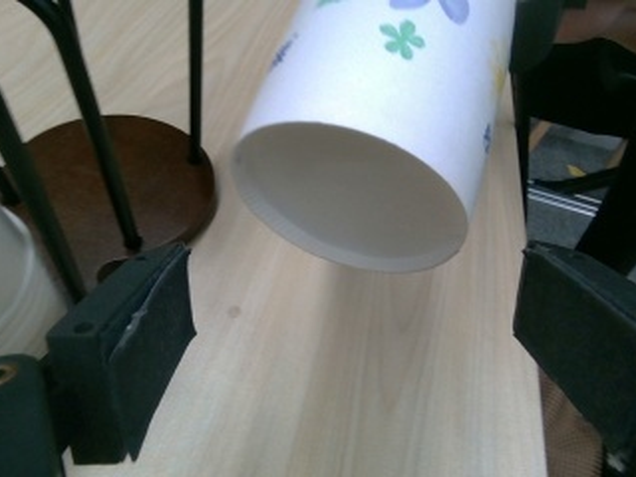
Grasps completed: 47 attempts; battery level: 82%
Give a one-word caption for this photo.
Cup
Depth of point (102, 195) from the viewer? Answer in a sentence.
Along the camera's viewing axis, point (102, 195) is 0.216 m out.
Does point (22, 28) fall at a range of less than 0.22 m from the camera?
No.
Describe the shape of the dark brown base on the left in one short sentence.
The dark brown base is a flat, round disc.
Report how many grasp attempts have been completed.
47 attempts
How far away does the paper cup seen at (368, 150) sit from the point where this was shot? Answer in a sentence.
The paper cup seen at (368, 150) sits 0.077 m from the camera.
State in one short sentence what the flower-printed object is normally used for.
It is normally used for holding drinks.
